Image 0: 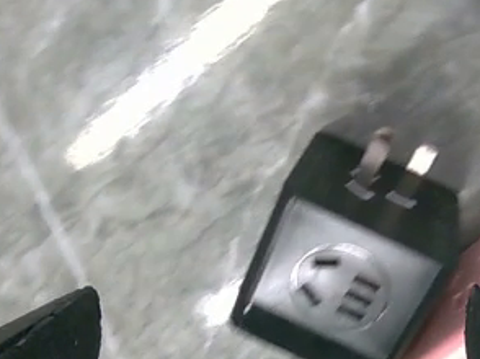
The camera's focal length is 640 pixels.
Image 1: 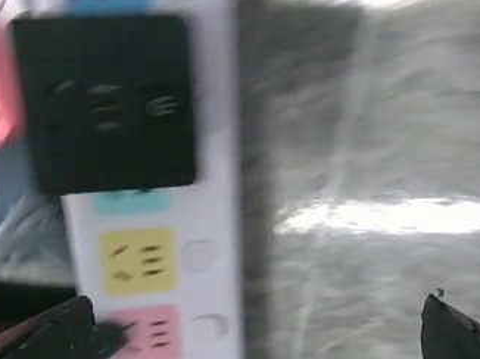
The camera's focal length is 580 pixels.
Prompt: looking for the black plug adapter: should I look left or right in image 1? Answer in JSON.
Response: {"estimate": "left"}

